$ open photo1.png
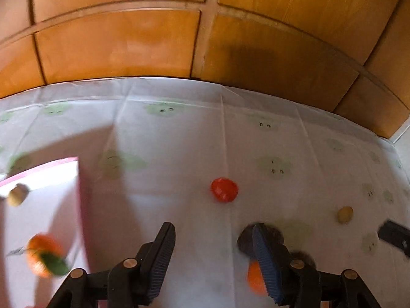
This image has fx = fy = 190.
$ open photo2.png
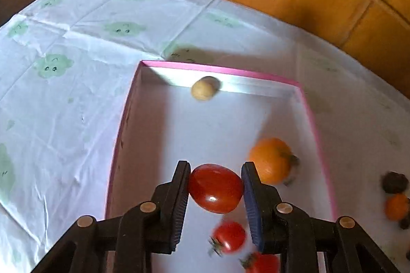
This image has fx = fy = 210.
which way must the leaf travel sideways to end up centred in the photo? left
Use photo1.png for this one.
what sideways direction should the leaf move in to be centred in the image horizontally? right
